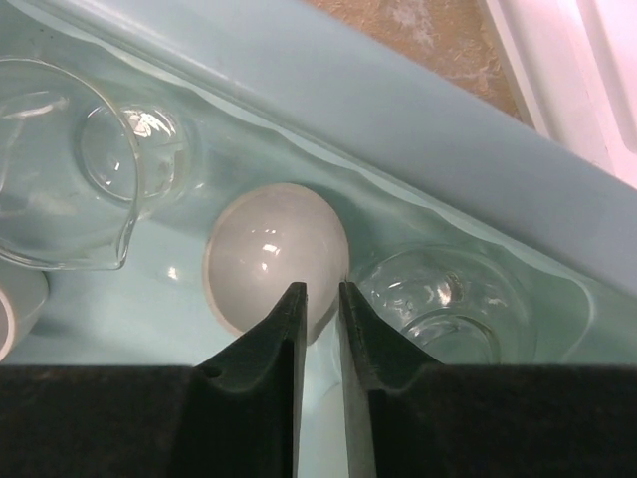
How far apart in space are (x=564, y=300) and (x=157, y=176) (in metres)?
0.17

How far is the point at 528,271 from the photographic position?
16.6 centimetres

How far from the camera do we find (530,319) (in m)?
0.17

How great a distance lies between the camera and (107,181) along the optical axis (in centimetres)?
17.9

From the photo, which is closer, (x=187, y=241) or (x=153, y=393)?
(x=153, y=393)

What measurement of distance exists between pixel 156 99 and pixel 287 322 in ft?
0.39

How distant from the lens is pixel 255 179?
0.614 ft

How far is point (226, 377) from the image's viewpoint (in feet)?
0.23

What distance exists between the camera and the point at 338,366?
0.704ft

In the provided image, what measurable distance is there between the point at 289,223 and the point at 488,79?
4.07 inches

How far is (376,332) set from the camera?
96 mm

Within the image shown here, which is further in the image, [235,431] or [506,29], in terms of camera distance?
[506,29]

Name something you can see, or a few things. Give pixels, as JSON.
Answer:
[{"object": "glass beaker", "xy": [27, 165]}, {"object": "teal tub", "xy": [455, 150]}]

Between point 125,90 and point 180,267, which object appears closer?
point 125,90

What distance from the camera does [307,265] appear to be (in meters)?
0.16

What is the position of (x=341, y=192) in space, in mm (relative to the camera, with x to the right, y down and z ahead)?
(10, -20, 187)

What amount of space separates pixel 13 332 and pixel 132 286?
0.05m

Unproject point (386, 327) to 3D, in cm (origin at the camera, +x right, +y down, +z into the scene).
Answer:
(1.6, 2.0, 10.0)
